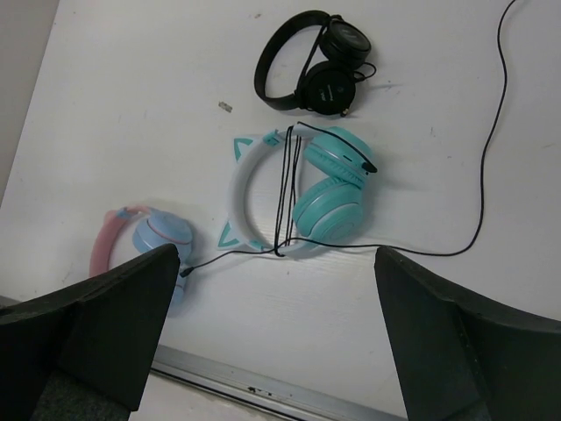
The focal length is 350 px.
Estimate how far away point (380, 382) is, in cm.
39.4
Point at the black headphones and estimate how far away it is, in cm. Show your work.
Pixel: (326, 89)
Edge pixels: (285, 110), (346, 22)
Span in pixels = √((346 - 285)² + (110 - 22)²) = 107 px
Actual span ≈ 14.3 cm
Depth = focal length · actual span / span in pixels = 350 · 14.3 / 107 = 46.8 cm
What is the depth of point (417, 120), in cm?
43.9
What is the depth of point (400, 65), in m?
0.462
